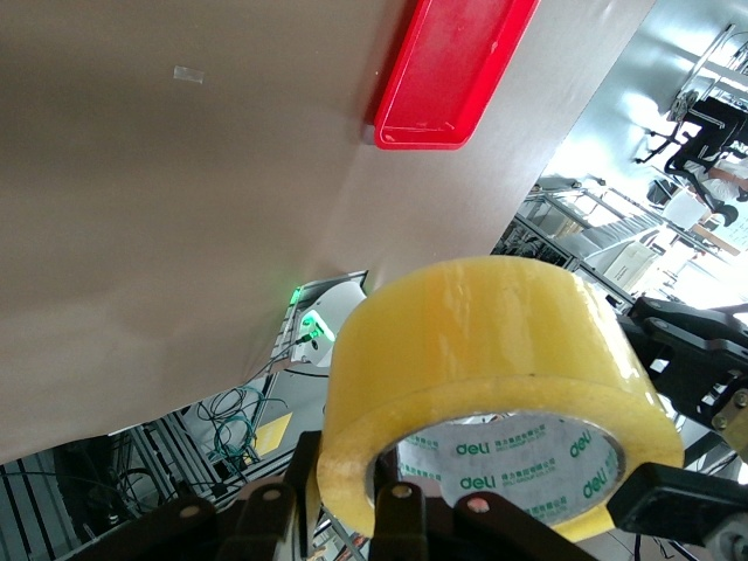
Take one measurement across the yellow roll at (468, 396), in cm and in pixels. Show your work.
Actual span ≈ 8.7 cm
Edges: (328, 393), (659, 402)
Span in the image = √((659 − 328)² + (402 − 393)²) = 331 px
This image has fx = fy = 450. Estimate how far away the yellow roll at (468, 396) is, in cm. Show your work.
Depth = focal length × actual span / span in the image = 450 × 8.7 / 331 = 11.8 cm
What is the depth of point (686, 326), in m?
0.287
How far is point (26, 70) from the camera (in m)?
0.387
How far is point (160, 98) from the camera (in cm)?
47.3
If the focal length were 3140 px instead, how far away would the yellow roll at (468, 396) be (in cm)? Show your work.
Depth = focal length × actual span / span in the image = 3140 × 8.7 / 331 = 82.5 cm
